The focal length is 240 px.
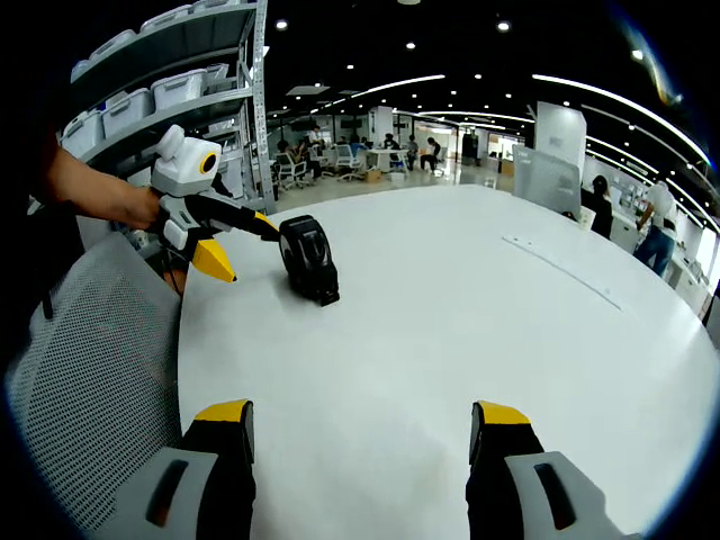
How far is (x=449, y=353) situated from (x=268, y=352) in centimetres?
17.0

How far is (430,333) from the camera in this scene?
0.745 ft

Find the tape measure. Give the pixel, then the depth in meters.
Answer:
(309,257), 0.258 meters

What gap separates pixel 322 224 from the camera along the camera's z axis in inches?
18.60

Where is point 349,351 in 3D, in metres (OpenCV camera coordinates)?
(-0.013, 0.060, 0.211)

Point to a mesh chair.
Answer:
[79, 339]

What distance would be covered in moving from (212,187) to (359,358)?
0.283m

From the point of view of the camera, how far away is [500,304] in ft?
0.850

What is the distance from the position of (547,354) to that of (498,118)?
6.103m

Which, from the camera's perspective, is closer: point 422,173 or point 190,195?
point 190,195

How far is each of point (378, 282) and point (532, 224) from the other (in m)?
0.532

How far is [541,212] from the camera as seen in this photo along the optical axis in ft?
2.155

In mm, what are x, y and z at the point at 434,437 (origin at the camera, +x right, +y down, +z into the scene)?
(51, 109, 141)

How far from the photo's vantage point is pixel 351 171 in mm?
4301

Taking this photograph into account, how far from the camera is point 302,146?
4.331 meters

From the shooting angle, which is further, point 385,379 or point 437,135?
point 437,135

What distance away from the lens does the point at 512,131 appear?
3924 mm

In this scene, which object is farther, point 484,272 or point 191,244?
point 484,272

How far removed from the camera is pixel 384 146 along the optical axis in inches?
179.08
